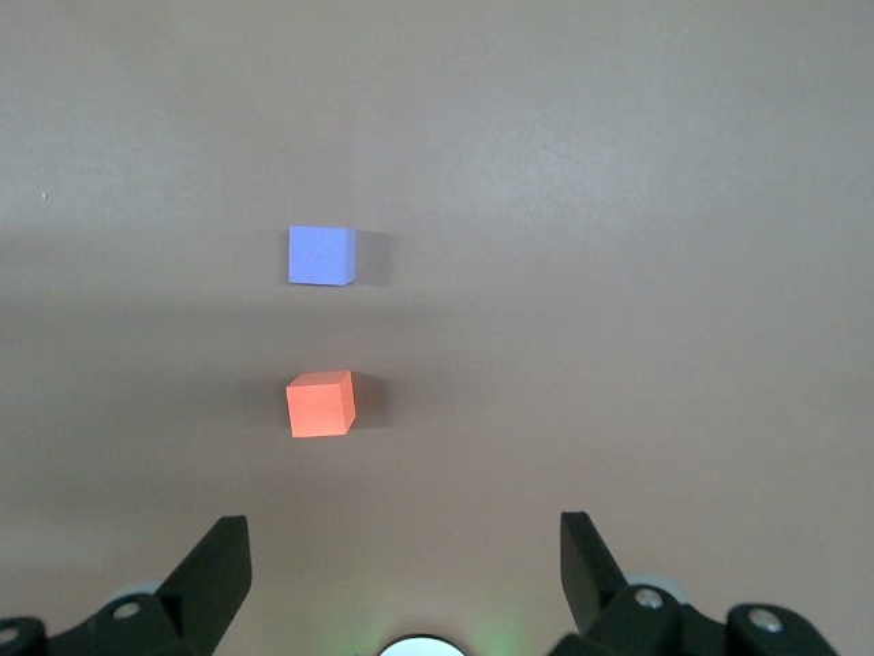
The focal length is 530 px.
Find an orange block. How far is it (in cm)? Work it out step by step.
Location: (321, 403)
Opposite edges: (288, 408), (356, 401)
Span in the image = sqrt((356 - 288)**2 + (408 - 401)**2) = 68 px
True span ~ 8.0 cm
Distance from the camera = focal length * true span / span in the image = 530 * 8.0 / 68 = 62.4 cm
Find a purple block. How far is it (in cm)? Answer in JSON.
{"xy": [321, 254], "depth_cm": 55.5}
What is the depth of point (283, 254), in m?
0.621
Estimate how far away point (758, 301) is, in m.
0.606
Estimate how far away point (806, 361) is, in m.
0.617
